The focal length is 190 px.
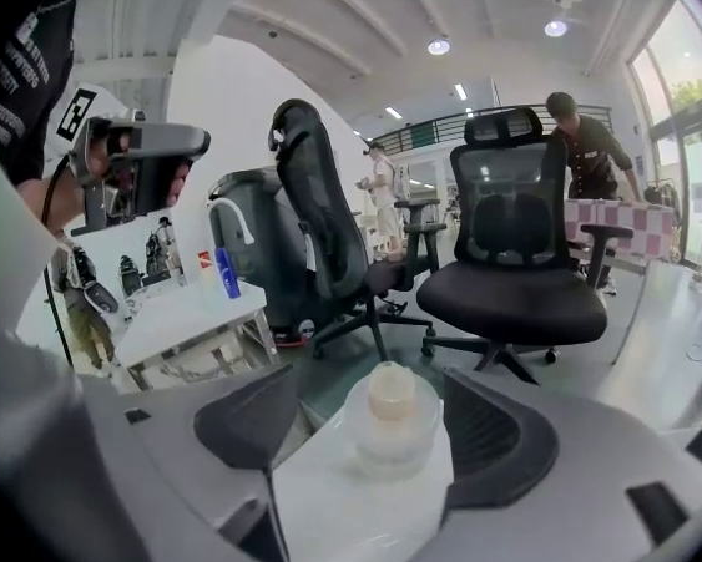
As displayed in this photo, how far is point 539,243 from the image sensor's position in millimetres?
537

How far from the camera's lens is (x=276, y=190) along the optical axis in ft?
3.05

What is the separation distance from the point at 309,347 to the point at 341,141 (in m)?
3.42

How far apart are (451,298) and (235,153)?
8.108ft

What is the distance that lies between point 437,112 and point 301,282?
21.507ft

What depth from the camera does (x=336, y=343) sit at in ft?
3.62

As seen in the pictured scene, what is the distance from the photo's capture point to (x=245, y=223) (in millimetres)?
585

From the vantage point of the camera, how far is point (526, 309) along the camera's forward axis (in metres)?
0.33

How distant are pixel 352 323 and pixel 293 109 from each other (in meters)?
1.02

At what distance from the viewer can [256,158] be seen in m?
1.92

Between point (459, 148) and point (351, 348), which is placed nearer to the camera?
point (459, 148)

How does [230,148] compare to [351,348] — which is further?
[230,148]

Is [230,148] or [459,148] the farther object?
[230,148]

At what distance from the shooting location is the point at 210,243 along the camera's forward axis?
109.2cm

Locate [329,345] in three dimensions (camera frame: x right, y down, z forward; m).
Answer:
(-0.128, 0.384, 1.085)

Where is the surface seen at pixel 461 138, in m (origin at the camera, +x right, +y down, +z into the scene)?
(3.043, -3.989, 3.973)

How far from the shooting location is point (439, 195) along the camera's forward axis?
4.96 m

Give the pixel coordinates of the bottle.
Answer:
[392, 424]
